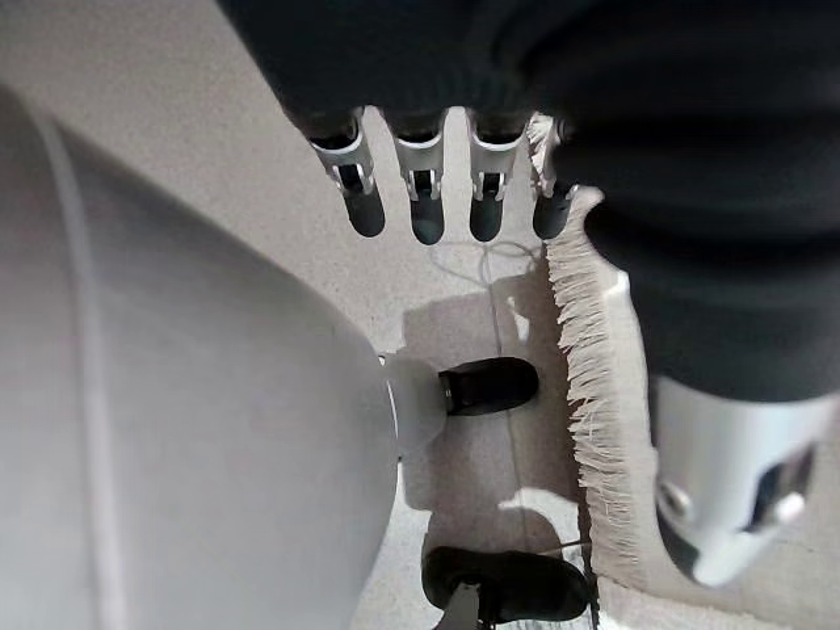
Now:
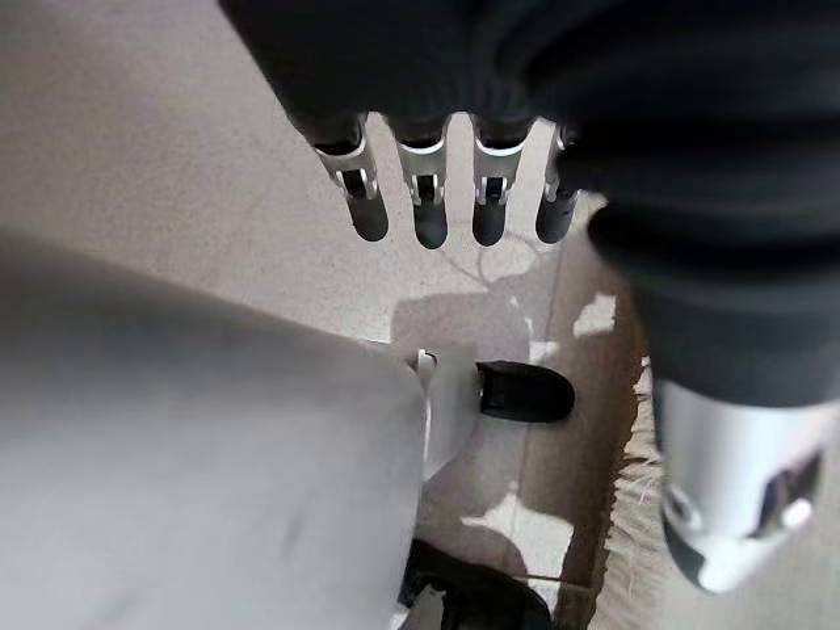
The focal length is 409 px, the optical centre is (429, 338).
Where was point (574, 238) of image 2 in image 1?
hidden
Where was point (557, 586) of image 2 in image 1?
[578, 550]
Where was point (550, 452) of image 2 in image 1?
[533, 429]
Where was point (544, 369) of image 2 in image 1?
[502, 358]
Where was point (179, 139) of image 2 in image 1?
hidden
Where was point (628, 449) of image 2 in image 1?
[569, 398]
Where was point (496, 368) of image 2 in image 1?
[460, 369]
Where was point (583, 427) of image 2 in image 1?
[554, 398]
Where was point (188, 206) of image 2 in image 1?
hidden
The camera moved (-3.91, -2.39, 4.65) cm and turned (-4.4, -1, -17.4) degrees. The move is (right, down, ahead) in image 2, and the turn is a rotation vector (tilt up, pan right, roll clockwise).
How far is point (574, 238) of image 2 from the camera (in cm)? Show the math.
In image 1: hidden, so can't triangulate
Depth by eye: about 52.2 cm
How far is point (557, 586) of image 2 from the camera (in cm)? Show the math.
In image 1: (578, 550)
Lens distortion: small
With the camera's turn undone = (578, 550) rotated by (4.4, 1, 17.4) degrees = (517, 547)
Disparity in x = 517 - 557 = -40 px
Pixels from centre = 517 - 429 = 88 px
Depth = (focal length * move right - pixels from centre * move ahead) / disparity = (409 * (-3.91) - 88 * 4.65) / (-40) = (-1599.19 - 409.2) / (-40) = -2008.39 / (-40) = 50.2 cm
